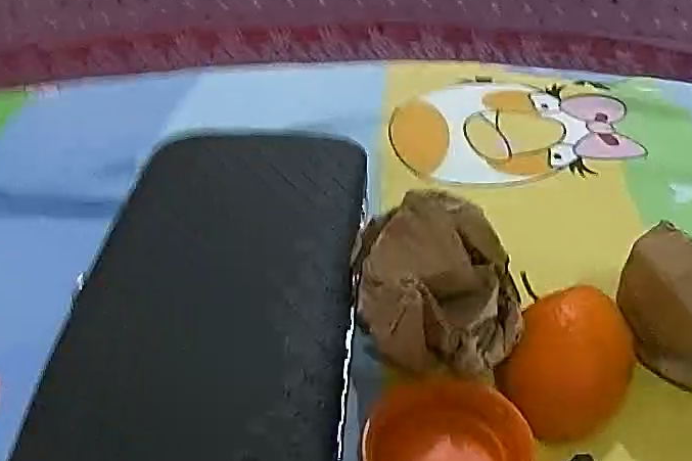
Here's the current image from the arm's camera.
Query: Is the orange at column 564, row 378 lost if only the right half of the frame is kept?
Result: no
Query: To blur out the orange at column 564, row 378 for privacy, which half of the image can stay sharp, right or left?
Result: left
